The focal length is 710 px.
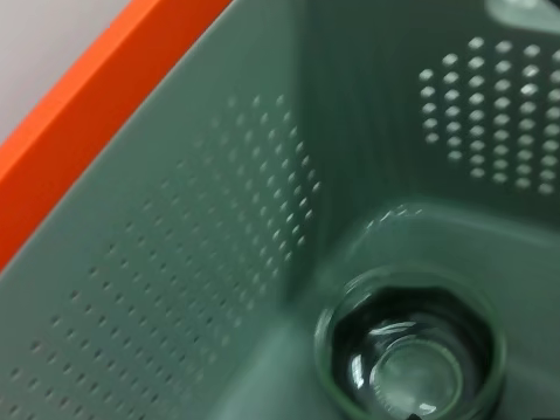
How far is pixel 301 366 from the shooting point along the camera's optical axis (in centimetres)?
34.3

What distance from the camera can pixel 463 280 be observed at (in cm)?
32.0

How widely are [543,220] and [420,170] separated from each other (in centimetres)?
6.1

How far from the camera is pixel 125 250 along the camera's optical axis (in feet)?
0.800

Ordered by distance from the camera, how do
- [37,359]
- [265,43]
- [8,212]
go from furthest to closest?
[265,43]
[37,359]
[8,212]

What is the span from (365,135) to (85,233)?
0.148 metres

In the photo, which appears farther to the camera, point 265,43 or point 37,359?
point 265,43

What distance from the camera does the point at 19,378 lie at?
0.223 m

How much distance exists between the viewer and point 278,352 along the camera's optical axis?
1.147ft

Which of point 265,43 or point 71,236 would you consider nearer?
point 71,236

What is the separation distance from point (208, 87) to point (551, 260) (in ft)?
0.618

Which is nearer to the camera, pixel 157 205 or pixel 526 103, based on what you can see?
pixel 157 205

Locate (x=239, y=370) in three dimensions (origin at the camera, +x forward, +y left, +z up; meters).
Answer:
(0.342, 0.020, -0.078)

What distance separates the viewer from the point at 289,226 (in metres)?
0.328

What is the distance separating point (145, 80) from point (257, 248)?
0.112 metres

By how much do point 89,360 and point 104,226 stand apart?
52 mm

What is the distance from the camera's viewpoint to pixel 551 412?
305 millimetres

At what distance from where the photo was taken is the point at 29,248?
8.22 inches

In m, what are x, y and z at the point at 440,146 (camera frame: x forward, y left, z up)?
(0.328, -0.072, 0.028)

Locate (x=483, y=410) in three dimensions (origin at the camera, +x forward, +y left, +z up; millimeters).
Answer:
(293, -83, -82)

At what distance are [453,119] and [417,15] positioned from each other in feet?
0.185

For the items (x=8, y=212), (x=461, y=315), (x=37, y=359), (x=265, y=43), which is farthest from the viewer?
(x=461, y=315)

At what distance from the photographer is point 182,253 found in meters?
0.271
